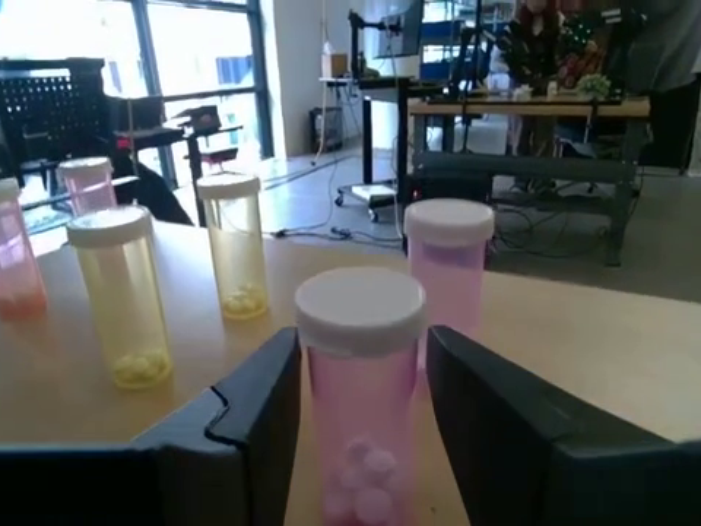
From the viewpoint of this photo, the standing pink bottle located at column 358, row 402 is 0.1 m away.
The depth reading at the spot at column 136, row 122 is 2.4 m.
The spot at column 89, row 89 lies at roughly 2.0 m from the camera.
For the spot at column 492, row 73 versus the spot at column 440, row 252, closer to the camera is the spot at column 440, row 252.
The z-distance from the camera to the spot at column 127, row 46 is 3.7 m.
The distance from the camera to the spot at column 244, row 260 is 0.2 m.
